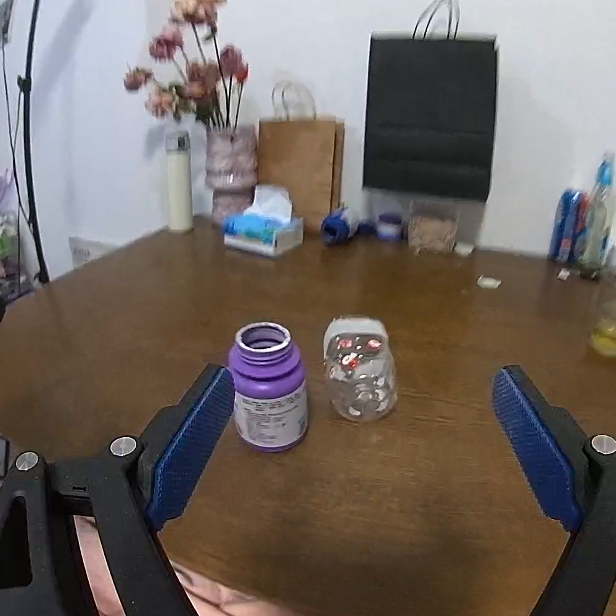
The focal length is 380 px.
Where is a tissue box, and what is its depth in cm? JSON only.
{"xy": [271, 241], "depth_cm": 68.4}
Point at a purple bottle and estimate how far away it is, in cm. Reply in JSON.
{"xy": [264, 357], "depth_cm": 25.5}
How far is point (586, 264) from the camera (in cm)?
73.3
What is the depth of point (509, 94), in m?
0.708
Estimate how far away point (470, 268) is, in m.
0.707
